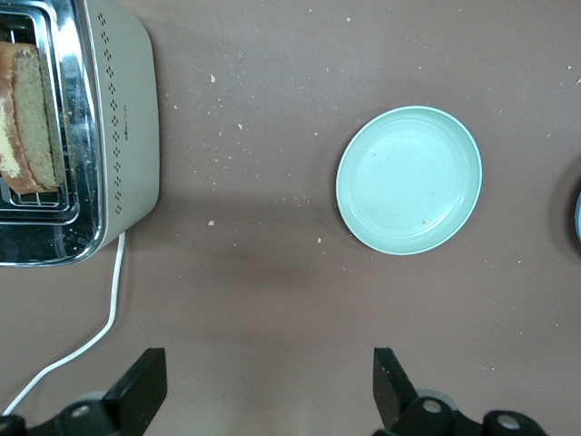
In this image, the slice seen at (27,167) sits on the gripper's left.
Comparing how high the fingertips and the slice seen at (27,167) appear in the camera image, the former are lower.
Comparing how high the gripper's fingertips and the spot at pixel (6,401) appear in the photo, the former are higher.
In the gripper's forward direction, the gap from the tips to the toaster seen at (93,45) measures 11.7 cm.
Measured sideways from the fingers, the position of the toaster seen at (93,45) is 14.1 cm to the left.
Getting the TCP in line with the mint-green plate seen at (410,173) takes 17.0 cm to the right and 10.1 cm up.
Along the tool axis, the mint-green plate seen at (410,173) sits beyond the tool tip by 32.7 cm.
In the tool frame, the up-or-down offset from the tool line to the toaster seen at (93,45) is 18.6 cm up.
